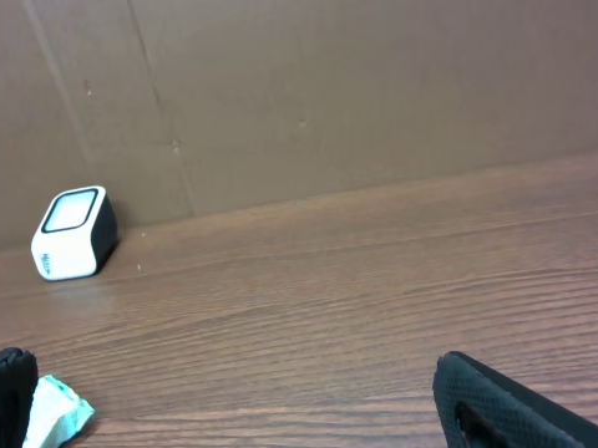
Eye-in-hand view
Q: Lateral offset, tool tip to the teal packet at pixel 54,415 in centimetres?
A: left by 14.3
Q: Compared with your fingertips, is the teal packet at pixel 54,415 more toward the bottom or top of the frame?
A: Bottom
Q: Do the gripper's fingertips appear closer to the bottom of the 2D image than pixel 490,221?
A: Yes
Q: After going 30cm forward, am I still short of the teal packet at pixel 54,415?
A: No
